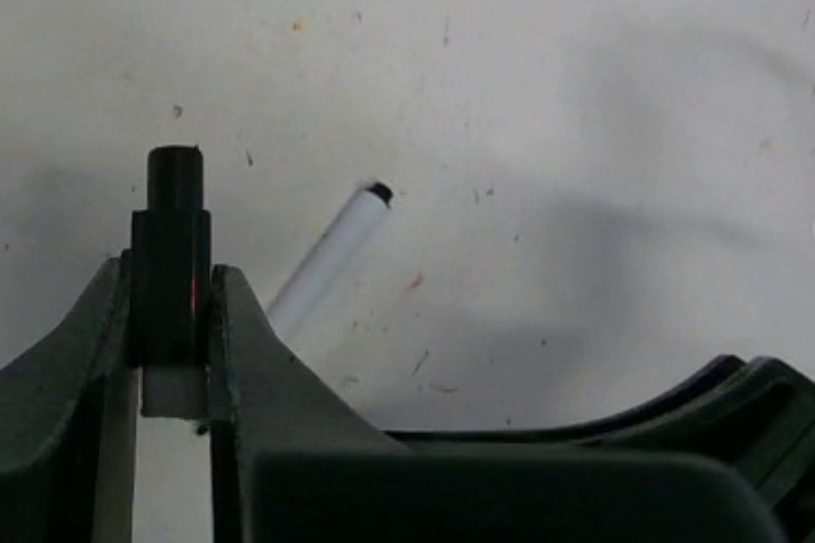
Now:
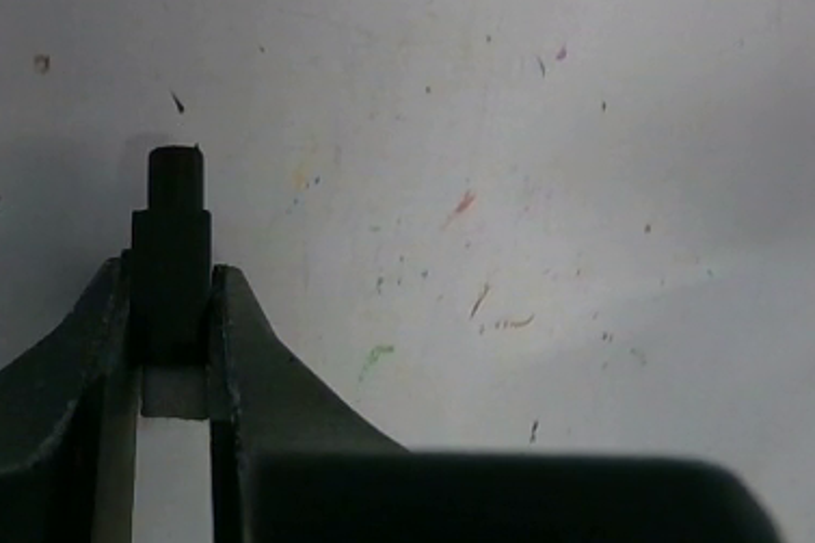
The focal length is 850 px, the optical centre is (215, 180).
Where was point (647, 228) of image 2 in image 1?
[544, 338]
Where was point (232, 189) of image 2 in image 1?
[270, 228]
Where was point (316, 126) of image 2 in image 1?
[328, 199]
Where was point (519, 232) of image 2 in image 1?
[453, 315]
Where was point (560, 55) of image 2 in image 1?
[488, 190]
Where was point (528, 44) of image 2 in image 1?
[467, 177]
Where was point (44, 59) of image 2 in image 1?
[176, 113]
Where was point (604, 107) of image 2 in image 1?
[516, 235]
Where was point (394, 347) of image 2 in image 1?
[359, 380]
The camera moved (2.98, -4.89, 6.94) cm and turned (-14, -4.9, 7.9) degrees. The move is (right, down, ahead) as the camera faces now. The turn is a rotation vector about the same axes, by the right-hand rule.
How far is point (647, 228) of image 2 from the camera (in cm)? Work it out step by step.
Match in image 1: (544, 338)
Lens distortion: small
Corrected for the turn = (544, 338) rotated by (14, 4.9, -7.9) degrees = (632, 78)
Parallax in y = 78 - 228 = -150 px
Pixels from centre = 78 - 180 = -102 px
Depth = (focal length × move down - pixels from centre × move ahead) / parallax = (850 × (-4.89) - (-102) × 6.94) / (-150) = (-4156.5 - (-707.88)) / (-150) = -3448.62 / (-150) = 23.0 cm
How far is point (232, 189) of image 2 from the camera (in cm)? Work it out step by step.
Match in image 1: (270, 228)
Lens distortion: small
Corrected for the turn = (270, 228) rotated by (14, 4.9, -7.9) degrees = (337, 5)
Parallax in y = 5 - 189 = -184 px
Pixels from centre = 5 - 180 = -175 px
Depth = (focal length × move down - pixels from centre × move ahead) / parallax = (850 × (-4.89) - (-175) × 6.94) / (-184) = (-4156.5 - (-1214.5)) / (-184) = -2942 / (-184) = 16.0 cm
